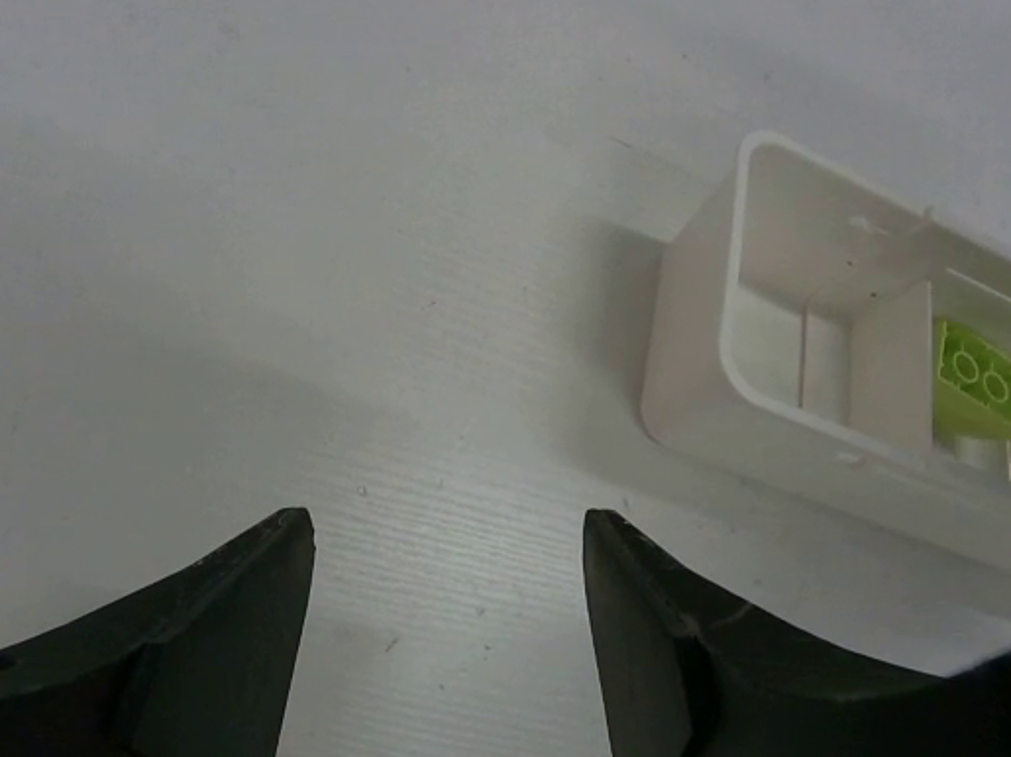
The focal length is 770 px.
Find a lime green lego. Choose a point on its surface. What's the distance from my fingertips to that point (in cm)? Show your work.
Where the fingertips would meet: pixel (457, 526), depth ≈ 14.9 cm
Lime green lego: pixel (982, 387), depth ≈ 30.1 cm
Ahead = object depth − fingertip depth = 30.1 − 14.9 = 15.2 cm
Right of the fingertips ≈ 20.1 cm
Down from the fingertips ≈ -3.8 cm
Total distance = √(ahead² + right² + down²) = √(15.2² + 20.1² + (-3.8)²) = 25.5 cm
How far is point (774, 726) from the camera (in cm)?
5.6
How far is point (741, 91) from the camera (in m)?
0.340
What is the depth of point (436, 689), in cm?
22.0
